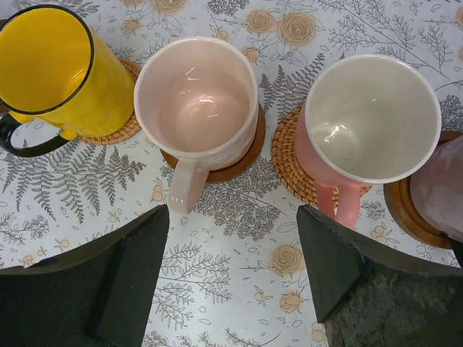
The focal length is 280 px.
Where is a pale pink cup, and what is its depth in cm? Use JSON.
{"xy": [369, 124], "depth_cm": 24.1}
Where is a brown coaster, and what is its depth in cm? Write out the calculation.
Position in the image: (298, 182)
Edge pixels: (283, 119), (298, 198)
Span in the image = sqrt((298 - 283)**2 + (198 - 119)**2) = 80 px
Real span ~ 8.0 cm
Distance = focal length * real span / span in the image = 280 * 8.0 / 80 = 28.0 cm
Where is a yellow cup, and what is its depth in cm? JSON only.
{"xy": [63, 79], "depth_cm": 27.7}
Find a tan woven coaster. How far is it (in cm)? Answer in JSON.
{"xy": [131, 128], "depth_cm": 28.9}
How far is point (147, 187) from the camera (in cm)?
28.8
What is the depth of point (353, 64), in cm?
17.9
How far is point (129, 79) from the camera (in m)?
0.271
